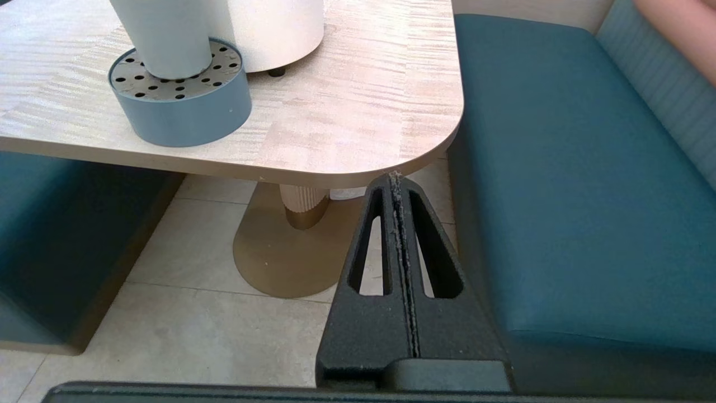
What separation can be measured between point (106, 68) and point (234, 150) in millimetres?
206

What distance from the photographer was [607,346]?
0.542m

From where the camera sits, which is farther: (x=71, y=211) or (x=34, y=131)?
(x=71, y=211)

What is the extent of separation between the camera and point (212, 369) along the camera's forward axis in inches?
33.70

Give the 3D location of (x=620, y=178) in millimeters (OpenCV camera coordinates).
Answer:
(530, -48, 738)

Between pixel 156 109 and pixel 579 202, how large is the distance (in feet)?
2.329

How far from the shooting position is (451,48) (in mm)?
423

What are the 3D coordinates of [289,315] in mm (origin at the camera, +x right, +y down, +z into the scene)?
(-184, 294, 944)

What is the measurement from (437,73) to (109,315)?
3.304ft

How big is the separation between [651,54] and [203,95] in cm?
115.7

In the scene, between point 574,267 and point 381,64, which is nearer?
point 381,64

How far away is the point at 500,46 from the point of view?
1095 millimetres

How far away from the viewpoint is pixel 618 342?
21.13 inches

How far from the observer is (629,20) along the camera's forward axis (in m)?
1.067

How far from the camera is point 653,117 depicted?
87.4cm

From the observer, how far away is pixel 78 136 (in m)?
0.324

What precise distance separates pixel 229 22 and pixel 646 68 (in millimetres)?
1114

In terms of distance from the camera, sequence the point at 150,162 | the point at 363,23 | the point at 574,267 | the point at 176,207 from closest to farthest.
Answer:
the point at 150,162
the point at 363,23
the point at 574,267
the point at 176,207

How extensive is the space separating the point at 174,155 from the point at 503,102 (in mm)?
813

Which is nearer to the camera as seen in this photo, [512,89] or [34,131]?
[34,131]

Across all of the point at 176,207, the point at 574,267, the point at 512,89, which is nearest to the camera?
the point at 574,267

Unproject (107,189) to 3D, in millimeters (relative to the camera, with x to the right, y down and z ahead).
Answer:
(-607, -31, 865)

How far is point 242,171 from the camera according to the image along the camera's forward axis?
1.057ft
